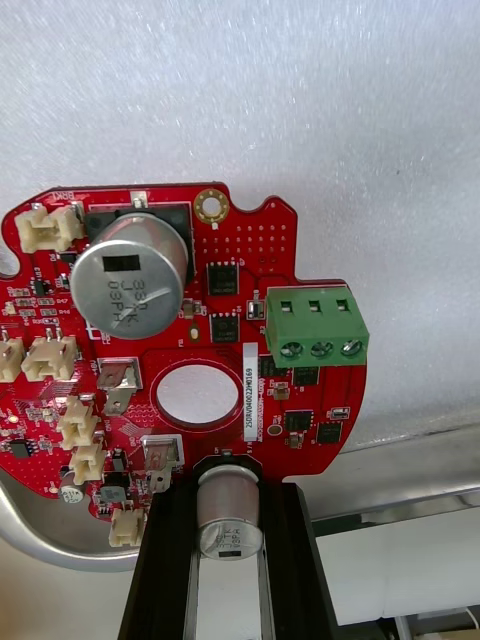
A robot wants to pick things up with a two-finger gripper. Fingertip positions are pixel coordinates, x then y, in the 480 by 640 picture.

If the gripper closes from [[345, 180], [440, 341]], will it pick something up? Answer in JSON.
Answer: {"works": false, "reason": "misses"}

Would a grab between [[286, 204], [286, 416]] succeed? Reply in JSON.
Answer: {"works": true}

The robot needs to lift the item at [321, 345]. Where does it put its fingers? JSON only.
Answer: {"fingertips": [[304, 378], [308, 254]]}

